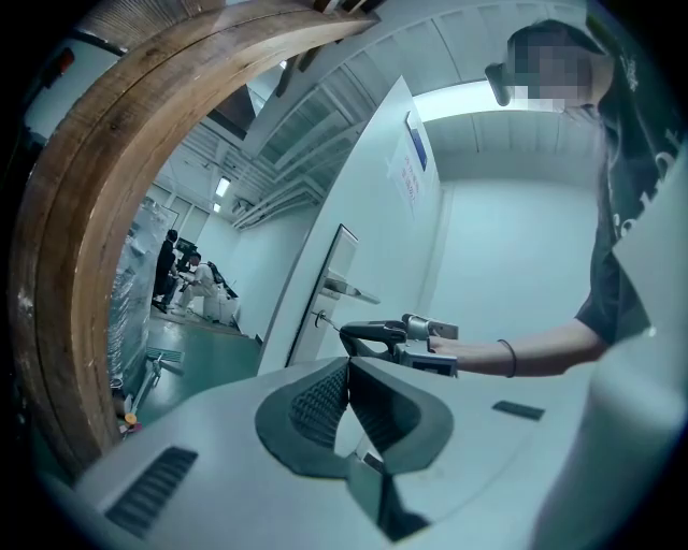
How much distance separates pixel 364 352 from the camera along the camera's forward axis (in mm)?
241

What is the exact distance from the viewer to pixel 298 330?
1.039 feet

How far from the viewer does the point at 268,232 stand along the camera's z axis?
11.401 feet

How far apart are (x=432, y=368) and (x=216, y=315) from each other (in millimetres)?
3766

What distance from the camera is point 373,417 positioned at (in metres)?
0.077

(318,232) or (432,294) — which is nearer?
(318,232)

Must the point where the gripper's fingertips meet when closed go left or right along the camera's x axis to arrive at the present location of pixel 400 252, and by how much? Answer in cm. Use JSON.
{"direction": "right", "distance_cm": 20.5}

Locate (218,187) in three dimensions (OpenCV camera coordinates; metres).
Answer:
(-2.838, -1.966, 2.806)

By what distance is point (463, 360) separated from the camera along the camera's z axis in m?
0.169

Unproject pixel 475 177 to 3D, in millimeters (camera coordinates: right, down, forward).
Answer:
(1027, -779, 972)

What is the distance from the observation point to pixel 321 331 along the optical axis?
35.9cm

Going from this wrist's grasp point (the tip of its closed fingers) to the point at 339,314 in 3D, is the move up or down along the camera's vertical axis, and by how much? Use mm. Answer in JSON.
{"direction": "down", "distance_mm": 45}

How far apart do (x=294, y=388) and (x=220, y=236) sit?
19.052 ft

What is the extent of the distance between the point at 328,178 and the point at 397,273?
7.424 feet

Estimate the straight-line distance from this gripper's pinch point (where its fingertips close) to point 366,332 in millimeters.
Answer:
135

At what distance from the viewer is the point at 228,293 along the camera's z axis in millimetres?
2895

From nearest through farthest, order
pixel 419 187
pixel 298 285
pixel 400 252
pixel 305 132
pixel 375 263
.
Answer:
pixel 298 285 < pixel 375 263 < pixel 400 252 < pixel 419 187 < pixel 305 132

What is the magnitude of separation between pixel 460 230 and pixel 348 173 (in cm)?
99.6

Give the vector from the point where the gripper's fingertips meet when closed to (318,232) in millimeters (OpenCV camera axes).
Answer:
(-62, -138, 202)

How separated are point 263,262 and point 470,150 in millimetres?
3598

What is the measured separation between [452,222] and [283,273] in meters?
2.393

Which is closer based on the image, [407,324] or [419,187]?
[407,324]

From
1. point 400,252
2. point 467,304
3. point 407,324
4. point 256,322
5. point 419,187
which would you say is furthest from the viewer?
point 256,322

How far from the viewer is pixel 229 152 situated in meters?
2.008

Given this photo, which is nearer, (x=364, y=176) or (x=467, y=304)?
(x=364, y=176)

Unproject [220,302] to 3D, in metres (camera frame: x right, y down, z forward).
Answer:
(-2.497, 0.538, 2.748)

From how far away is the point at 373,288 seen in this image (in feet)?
1.666
